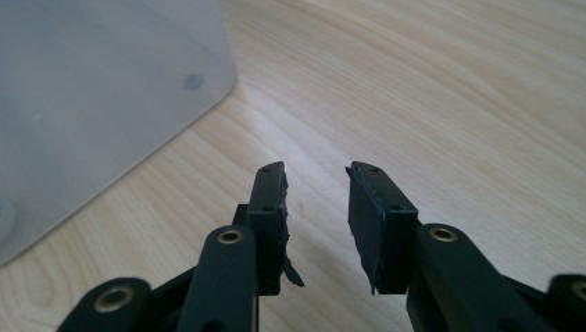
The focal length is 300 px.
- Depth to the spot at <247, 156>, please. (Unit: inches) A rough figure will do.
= 6
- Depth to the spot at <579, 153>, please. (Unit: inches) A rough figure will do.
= 6
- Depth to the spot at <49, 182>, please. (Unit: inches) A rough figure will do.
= 6
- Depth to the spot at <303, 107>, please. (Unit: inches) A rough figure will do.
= 7
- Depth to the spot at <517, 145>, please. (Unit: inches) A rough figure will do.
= 6
